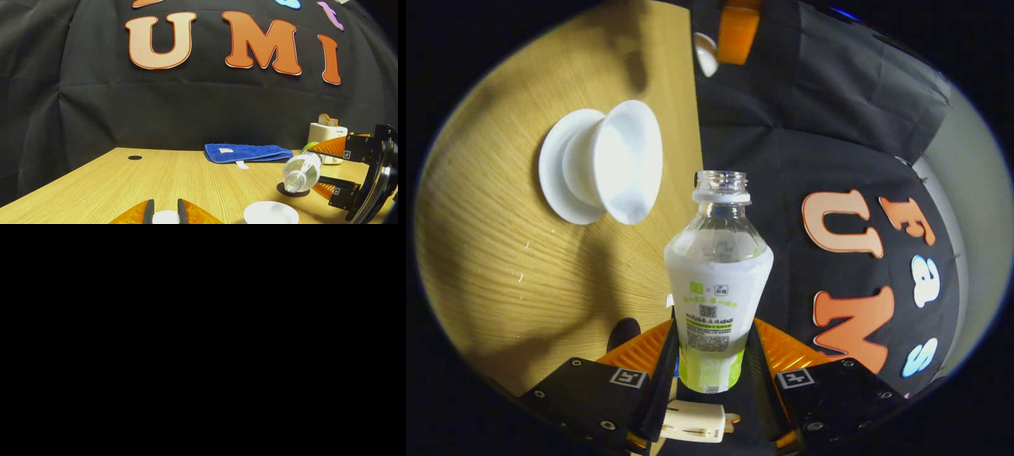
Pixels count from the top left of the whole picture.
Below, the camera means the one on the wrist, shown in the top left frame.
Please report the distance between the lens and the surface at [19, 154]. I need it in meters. 0.294
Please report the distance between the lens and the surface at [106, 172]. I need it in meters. 0.422
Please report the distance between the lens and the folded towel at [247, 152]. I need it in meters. 0.644
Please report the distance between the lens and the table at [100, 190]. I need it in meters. 0.299
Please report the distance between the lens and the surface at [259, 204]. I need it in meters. 0.212
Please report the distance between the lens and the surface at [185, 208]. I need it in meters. 0.112
